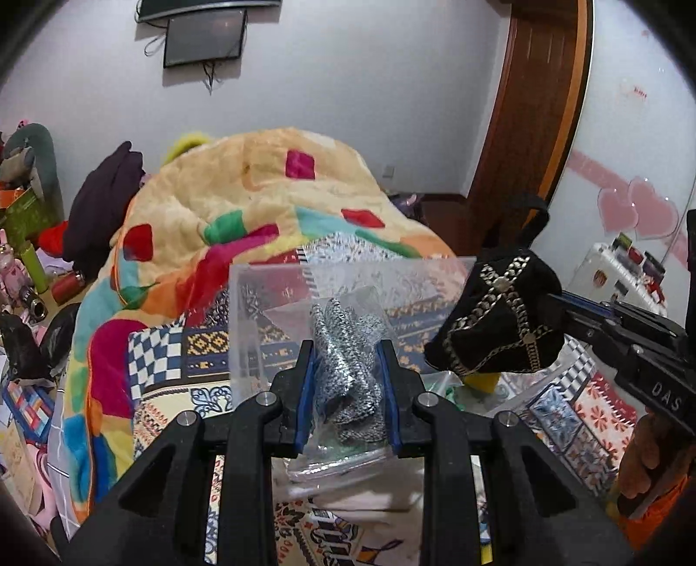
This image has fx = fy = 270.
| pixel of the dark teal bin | Not found. |
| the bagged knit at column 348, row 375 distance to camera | 0.095 meters. |
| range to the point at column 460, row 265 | 0.283 meters. |
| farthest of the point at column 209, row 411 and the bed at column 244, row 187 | The bed at column 244, row 187. |
